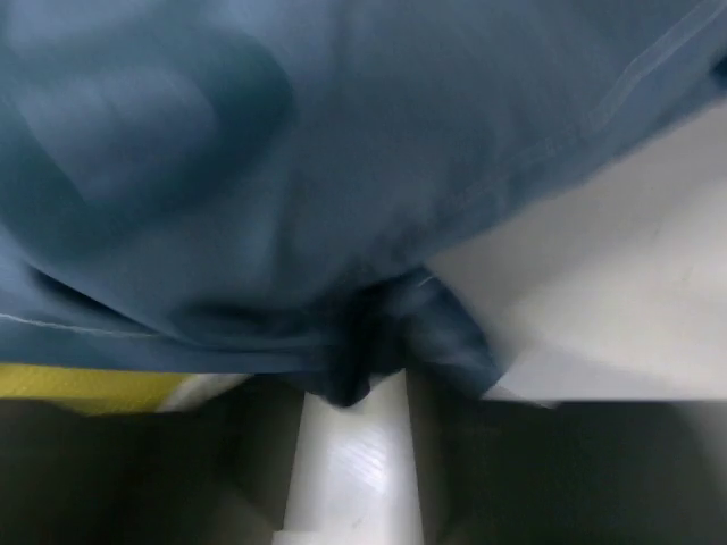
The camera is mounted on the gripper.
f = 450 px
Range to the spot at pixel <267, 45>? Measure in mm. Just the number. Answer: 102
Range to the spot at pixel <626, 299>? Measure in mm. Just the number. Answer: 204
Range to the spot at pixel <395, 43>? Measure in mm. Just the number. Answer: 111
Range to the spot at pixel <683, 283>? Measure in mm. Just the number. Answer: 195
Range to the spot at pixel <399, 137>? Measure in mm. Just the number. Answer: 118
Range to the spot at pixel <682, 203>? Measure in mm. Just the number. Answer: 195
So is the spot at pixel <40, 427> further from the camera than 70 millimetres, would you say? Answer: No.
